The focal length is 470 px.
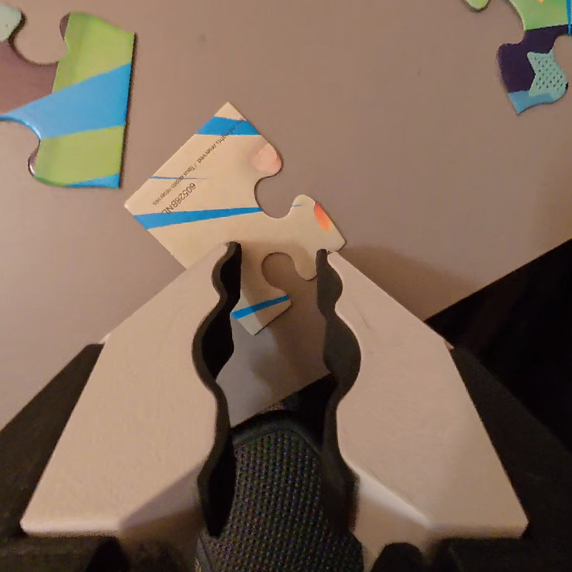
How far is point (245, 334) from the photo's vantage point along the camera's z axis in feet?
0.520

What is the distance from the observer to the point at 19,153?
144 mm

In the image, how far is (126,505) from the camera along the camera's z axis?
6.4cm

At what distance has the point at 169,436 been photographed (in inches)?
2.96

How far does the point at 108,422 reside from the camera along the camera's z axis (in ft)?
0.255

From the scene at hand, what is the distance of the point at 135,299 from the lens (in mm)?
153
